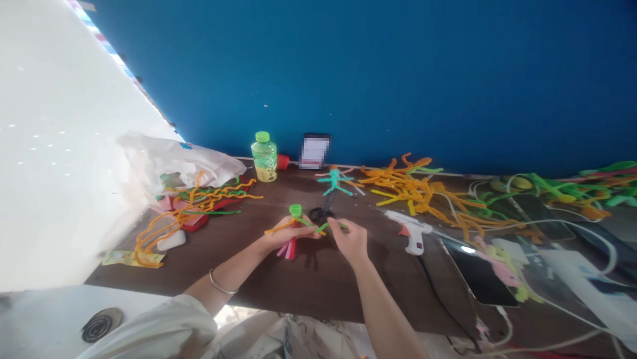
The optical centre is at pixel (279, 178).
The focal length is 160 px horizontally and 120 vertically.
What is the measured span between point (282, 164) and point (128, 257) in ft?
1.557

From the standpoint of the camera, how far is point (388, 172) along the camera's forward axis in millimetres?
487

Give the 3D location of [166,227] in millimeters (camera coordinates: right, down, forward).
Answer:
(-275, 157, 385)

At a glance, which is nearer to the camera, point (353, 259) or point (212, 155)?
point (353, 259)

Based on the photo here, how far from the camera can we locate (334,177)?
50.1cm

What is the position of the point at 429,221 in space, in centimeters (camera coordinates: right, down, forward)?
(40.2, 15.0, 42.8)

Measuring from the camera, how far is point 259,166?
1.365 ft

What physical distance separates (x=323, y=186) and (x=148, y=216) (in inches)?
19.71

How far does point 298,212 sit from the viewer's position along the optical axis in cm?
35.4

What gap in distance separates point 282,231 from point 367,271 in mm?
176

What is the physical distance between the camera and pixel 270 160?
0.399 meters

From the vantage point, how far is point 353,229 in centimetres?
31.0

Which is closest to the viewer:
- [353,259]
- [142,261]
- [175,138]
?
[353,259]

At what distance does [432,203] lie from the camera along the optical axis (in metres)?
0.470

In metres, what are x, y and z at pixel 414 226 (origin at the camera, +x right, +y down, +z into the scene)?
(0.329, 0.155, 0.389)

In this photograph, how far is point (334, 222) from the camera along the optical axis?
0.325 m

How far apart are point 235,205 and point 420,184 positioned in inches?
21.11

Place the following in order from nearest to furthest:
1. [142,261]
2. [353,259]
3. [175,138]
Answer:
[353,259], [142,261], [175,138]

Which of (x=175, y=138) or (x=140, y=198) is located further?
(x=175, y=138)

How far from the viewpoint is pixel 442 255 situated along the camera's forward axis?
359 mm

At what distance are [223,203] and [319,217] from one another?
10.47 inches

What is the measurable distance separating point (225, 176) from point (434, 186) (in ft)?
2.095
